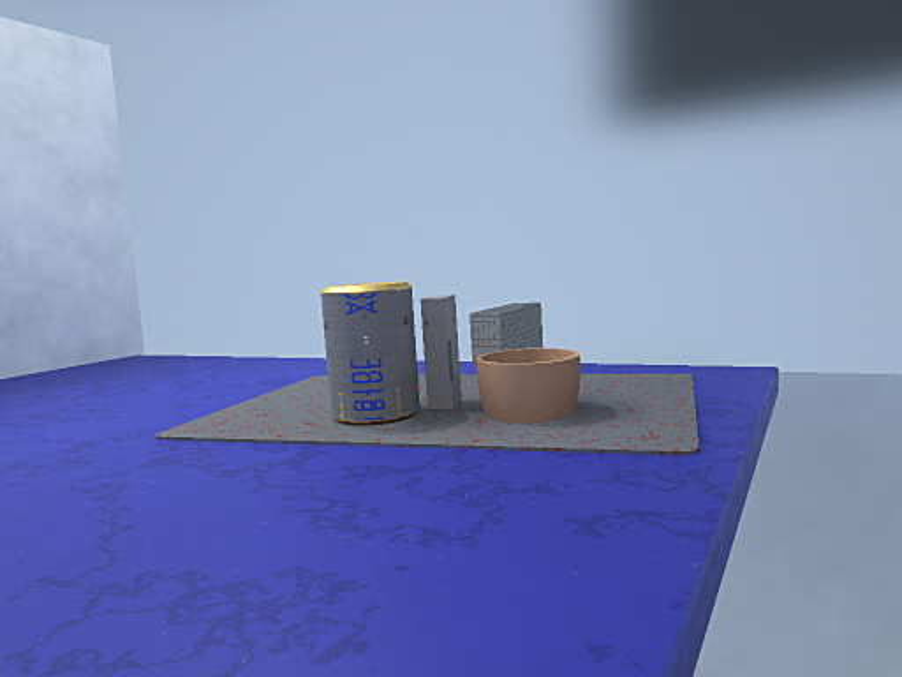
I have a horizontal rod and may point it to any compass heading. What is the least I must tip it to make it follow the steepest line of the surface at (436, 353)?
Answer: 90°
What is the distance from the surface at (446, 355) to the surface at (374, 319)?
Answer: 8 cm
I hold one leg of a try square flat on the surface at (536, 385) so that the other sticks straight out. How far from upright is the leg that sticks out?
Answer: 87°
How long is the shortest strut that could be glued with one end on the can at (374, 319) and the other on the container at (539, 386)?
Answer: 5 cm
